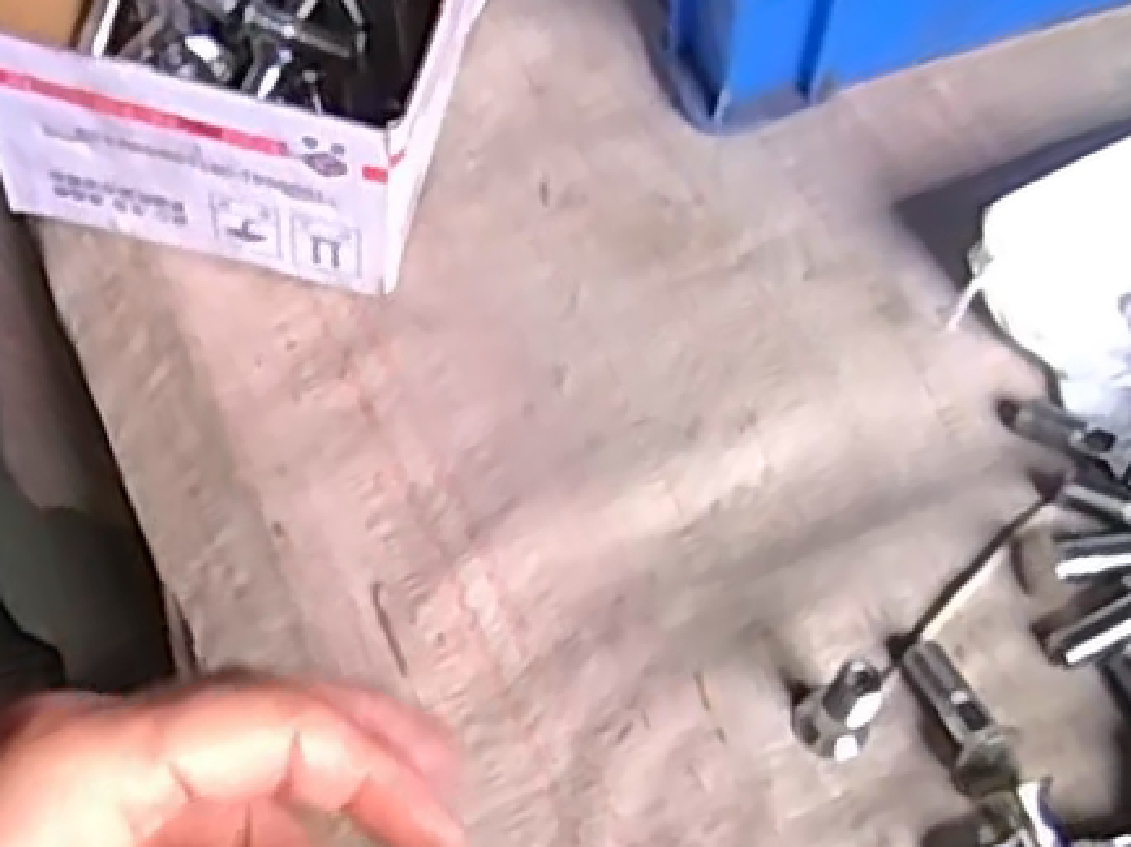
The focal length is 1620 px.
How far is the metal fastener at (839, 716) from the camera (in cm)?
42.1
